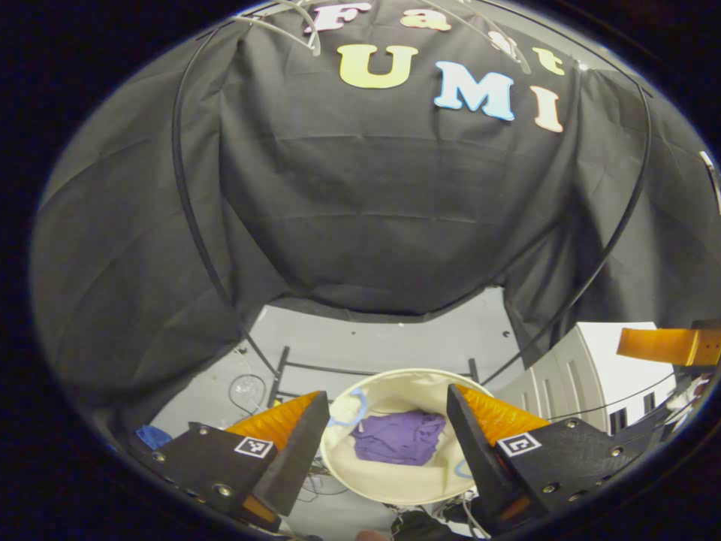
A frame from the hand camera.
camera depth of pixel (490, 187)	85.3cm
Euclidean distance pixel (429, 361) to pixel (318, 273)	72.8cm
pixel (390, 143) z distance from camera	78.0cm
